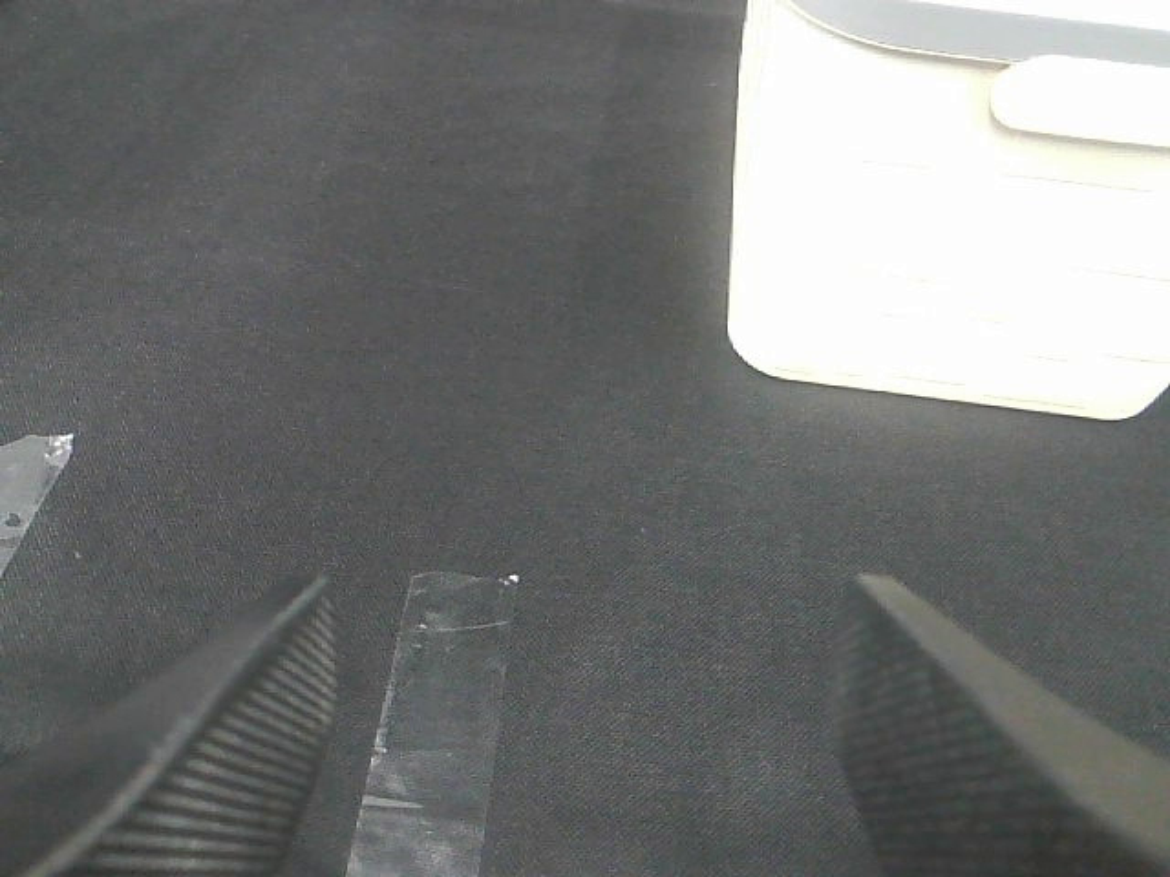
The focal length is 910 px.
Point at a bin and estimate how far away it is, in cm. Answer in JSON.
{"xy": [949, 220], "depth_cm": 35.9}
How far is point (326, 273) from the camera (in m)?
0.502
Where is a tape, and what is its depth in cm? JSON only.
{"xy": [441, 711], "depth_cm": 35.4}
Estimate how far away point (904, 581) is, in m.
0.397
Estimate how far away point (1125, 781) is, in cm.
7.3
